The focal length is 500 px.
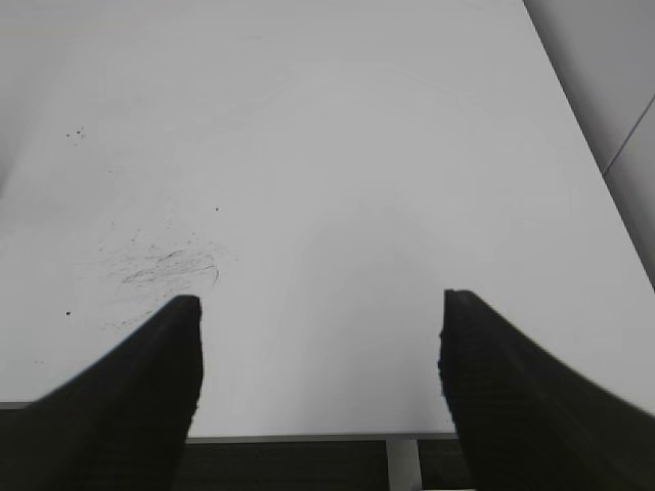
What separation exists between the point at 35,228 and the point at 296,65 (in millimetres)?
303

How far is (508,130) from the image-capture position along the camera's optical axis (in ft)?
1.61

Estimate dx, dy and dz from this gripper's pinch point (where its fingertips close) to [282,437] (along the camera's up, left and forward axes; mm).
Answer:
(-112, 30, 208)

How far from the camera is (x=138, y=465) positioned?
0.268ft

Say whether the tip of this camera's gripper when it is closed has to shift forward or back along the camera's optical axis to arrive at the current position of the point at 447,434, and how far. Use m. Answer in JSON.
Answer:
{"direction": "forward", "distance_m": 0.209}

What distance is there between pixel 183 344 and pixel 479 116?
46.1 cm

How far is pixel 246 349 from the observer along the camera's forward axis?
1.185 feet

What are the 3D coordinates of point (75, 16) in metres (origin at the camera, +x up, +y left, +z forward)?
(0.250, 0.304, 0.603)

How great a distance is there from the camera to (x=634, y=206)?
446 millimetres

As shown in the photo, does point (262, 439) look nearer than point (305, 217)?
Yes

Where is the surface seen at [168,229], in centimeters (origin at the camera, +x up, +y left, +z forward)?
(-0.3, 13.6, 42.3)

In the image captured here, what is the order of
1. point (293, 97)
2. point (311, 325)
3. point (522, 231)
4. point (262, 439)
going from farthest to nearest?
point (293, 97) → point (522, 231) → point (311, 325) → point (262, 439)

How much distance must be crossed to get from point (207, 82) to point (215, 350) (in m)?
0.30

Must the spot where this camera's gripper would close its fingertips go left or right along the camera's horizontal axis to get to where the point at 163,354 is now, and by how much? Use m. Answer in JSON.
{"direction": "left", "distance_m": 0.029}

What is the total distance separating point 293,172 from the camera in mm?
461

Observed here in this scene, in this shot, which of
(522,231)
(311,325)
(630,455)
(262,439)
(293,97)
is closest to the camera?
(630,455)

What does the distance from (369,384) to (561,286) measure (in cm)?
17.0

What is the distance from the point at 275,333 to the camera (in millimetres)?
368

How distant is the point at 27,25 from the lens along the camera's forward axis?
1.944 ft

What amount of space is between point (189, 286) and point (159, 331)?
0.31 meters

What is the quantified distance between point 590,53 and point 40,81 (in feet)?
1.88

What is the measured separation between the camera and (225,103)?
0.52m

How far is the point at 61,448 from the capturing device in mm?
63

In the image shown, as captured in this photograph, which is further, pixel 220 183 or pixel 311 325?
pixel 220 183

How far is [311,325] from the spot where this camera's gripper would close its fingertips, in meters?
0.26

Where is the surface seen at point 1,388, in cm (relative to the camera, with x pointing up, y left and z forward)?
(-11.0, 22.3, 34.4)

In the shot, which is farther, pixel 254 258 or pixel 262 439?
pixel 254 258
